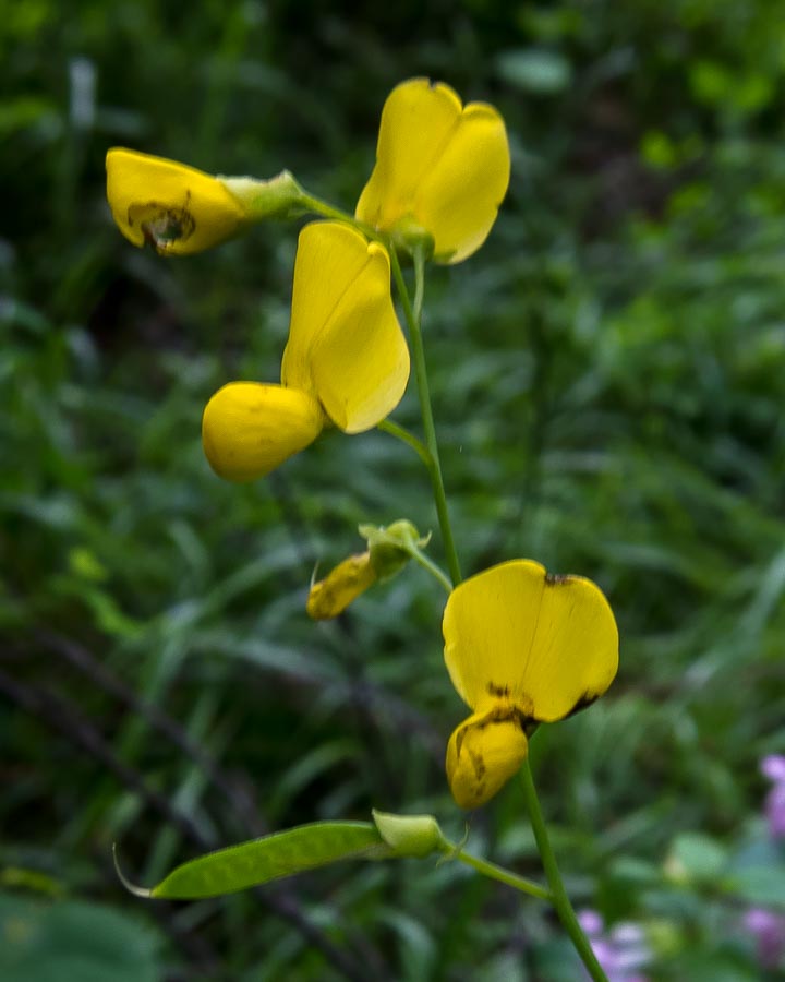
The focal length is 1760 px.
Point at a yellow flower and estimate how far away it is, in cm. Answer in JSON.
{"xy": [317, 359], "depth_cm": 18.0}
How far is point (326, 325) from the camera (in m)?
0.177
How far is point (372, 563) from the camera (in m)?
0.185
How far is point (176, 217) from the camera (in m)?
0.185
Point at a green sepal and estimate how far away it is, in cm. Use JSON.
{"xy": [267, 195], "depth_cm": 18.7}
